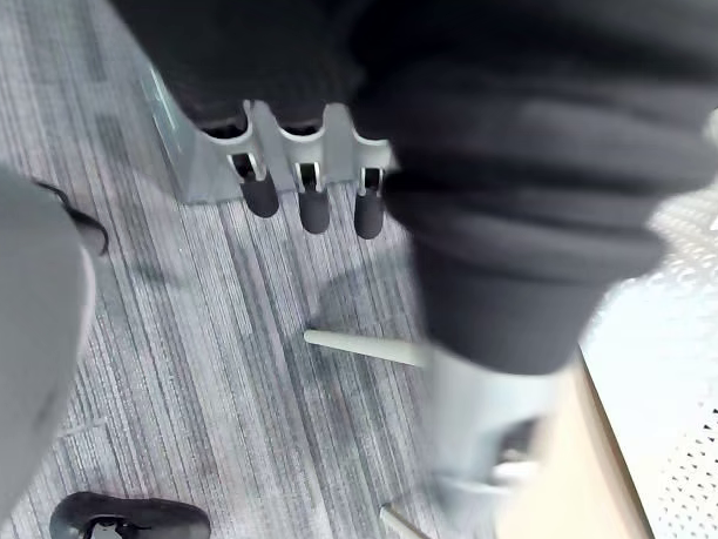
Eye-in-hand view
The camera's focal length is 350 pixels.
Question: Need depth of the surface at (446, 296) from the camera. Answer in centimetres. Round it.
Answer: around 6 cm

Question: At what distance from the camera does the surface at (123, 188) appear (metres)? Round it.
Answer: around 0.51 m

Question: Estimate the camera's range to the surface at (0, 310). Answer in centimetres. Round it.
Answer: around 14 cm

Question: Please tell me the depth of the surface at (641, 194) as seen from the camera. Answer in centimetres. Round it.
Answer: around 6 cm

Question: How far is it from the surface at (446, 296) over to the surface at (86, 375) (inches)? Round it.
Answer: around 22 in

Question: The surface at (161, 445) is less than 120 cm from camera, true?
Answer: yes

